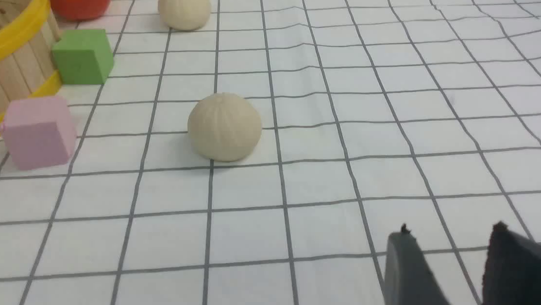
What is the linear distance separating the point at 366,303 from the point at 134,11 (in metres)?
0.40

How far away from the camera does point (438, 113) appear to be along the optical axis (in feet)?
1.13

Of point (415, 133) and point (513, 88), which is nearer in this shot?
point (415, 133)

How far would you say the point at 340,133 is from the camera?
1.082 ft

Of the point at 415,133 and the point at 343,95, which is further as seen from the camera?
the point at 343,95

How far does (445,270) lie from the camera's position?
241 mm

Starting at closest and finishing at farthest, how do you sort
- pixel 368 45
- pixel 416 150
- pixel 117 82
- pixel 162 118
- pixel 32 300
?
pixel 32 300, pixel 416 150, pixel 162 118, pixel 117 82, pixel 368 45

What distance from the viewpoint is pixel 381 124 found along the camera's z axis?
1.102 feet

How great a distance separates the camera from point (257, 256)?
0.822ft

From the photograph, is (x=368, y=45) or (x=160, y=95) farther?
(x=368, y=45)

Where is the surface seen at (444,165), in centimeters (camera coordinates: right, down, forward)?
(11.9, 0.9, 30.2)

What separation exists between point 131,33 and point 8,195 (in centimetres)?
22.1

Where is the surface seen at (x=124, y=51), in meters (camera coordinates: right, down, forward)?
(-0.139, -0.096, 0.424)

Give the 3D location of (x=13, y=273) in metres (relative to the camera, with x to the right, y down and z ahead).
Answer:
(-0.142, 0.067, 0.247)

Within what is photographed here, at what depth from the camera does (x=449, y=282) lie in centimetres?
23.6

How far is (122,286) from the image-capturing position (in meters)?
0.24

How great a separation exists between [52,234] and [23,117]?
81 millimetres

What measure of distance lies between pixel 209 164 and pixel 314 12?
0.830 feet

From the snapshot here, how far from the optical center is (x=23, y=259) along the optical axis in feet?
0.83

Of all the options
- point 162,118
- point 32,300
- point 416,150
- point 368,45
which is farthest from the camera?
point 368,45

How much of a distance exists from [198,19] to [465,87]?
26.0cm

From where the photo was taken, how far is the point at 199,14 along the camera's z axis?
44.3 centimetres

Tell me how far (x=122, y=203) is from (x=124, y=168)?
0.03 m
